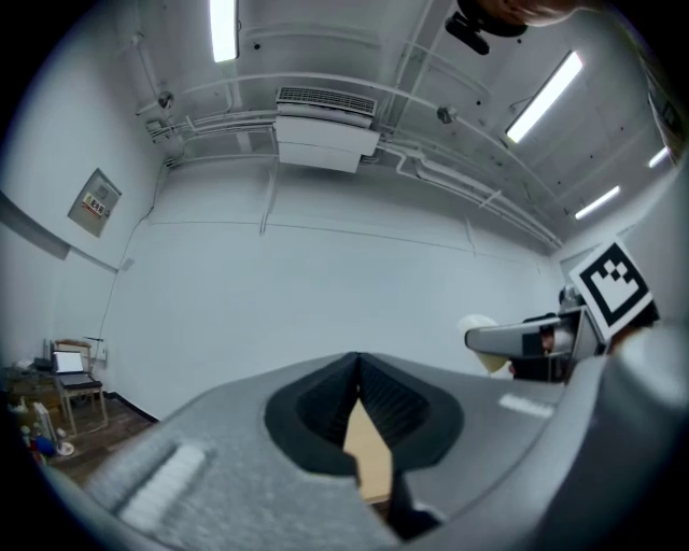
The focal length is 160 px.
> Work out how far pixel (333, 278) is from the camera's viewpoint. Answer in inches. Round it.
53 in
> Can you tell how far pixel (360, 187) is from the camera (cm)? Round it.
174 cm
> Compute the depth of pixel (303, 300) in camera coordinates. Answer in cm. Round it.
124 cm
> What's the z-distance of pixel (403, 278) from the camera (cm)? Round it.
148 cm
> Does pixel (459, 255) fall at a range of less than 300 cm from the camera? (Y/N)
Y
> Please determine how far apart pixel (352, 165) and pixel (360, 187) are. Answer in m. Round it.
0.32 m
